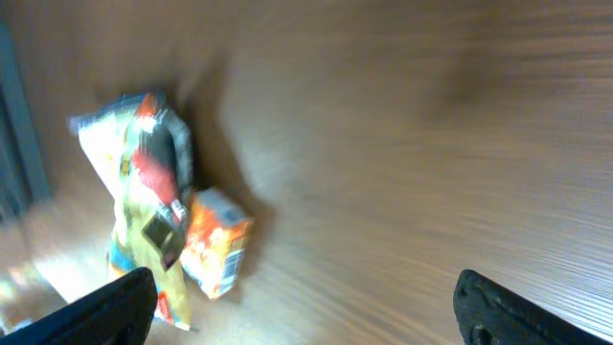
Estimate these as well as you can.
How far must the jaws travel forward to reach the level of the bag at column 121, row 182 (m)?
Answer:
0.163 metres in the pointing direction.
How far left or right should I steer the arm to line up with the bag (m)?
Answer:
About 0.157 metres left.
